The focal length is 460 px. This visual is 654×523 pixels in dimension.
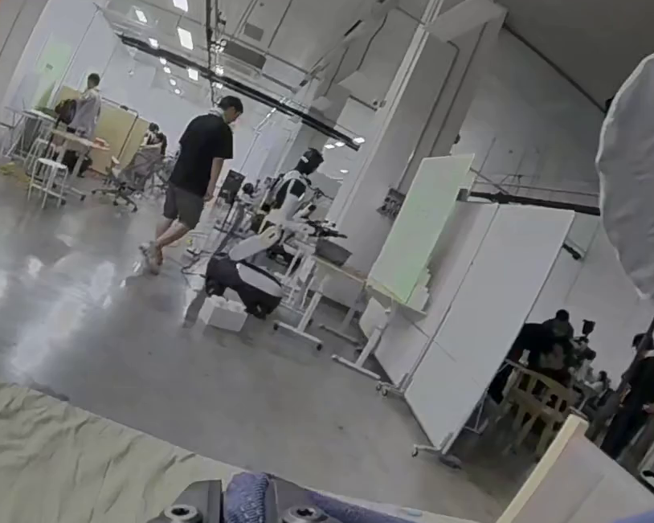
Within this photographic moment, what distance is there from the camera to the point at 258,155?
23.396 feet

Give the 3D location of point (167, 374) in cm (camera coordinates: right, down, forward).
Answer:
(-80.2, 58.0, 217.7)

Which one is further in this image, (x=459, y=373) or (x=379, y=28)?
(x=379, y=28)

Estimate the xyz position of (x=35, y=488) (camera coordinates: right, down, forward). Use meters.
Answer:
(-0.418, 0.338, 0.522)

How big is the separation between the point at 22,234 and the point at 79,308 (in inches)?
49.08

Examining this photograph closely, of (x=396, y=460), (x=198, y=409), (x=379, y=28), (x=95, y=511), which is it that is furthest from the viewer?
(x=379, y=28)

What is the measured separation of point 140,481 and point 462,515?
2.140 m

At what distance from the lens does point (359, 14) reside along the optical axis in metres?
7.261

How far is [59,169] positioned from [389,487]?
4.422 meters

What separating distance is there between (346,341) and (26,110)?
17.716ft

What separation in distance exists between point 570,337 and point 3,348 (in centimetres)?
582.4

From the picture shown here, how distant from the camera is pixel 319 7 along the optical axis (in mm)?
7411

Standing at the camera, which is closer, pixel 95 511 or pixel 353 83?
pixel 95 511

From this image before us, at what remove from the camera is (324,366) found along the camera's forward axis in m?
3.641

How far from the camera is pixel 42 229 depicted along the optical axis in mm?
3356

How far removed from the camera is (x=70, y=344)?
76.72 inches

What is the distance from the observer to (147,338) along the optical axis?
246.7 cm

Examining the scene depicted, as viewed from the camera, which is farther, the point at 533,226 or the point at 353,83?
the point at 353,83

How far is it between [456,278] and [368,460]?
1.819m

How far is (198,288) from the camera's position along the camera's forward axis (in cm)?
396.9

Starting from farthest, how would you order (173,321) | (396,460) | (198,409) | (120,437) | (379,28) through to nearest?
(379,28), (173,321), (396,460), (198,409), (120,437)

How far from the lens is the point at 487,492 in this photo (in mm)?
2678

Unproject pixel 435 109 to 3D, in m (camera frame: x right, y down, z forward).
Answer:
(1.550, -2.085, 6.081)
